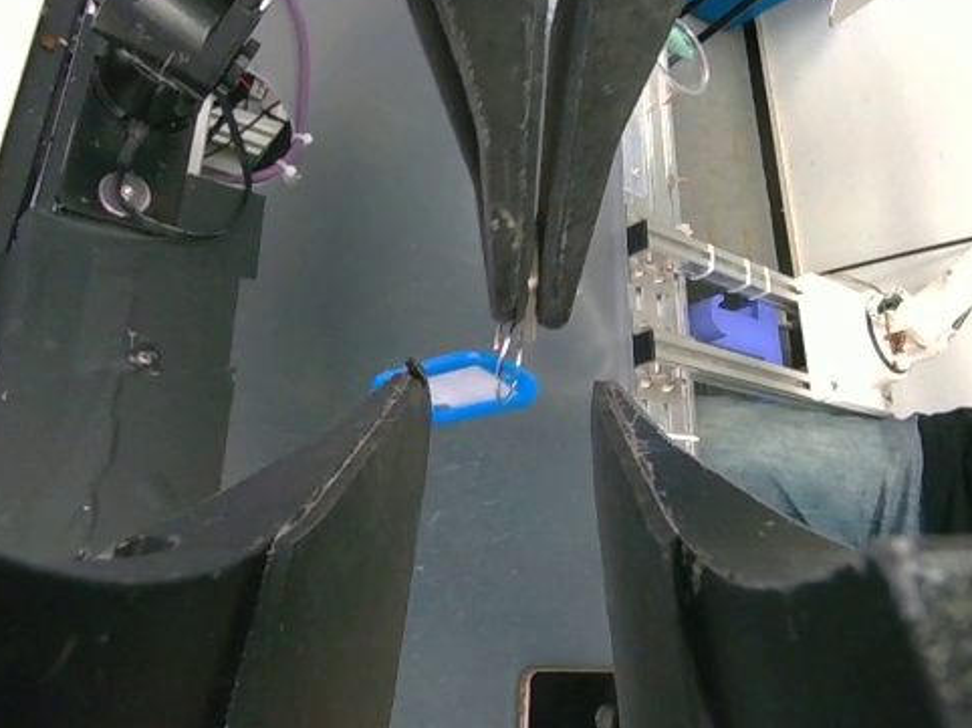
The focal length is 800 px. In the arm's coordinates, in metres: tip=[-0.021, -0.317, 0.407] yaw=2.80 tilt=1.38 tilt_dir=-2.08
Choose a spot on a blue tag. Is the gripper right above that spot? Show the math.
Blue tag: at (476, 384)
Going straight down, the gripper lands at: (69, 564)
Gap right in the image ~ 0.006 m
Gap up in the image ~ 0.007 m
Image right, in the arm's axes = (cos(yaw), sin(yaw)) = (cos(2.80), sin(2.80)) = (-0.942, 0.335)
Image up, in the arm's axes = (-sin(yaw), cos(yaw)) = (-0.335, -0.942)
Move = gap right * image right + gap up * image up = 0.006 * (-0.942, 0.335) + 0.007 * (-0.335, -0.942) = (-0.008, -0.005) m
Goal = tip + move = (-0.021, -0.317) + (-0.008, -0.005) = (-0.029, -0.322) m
Length of the move = sqrt((-0.008)**2 + (-0.005)**2) = 0.009 m
Lined up (within 0.02 m)? 0.009 < 0.02, so yes
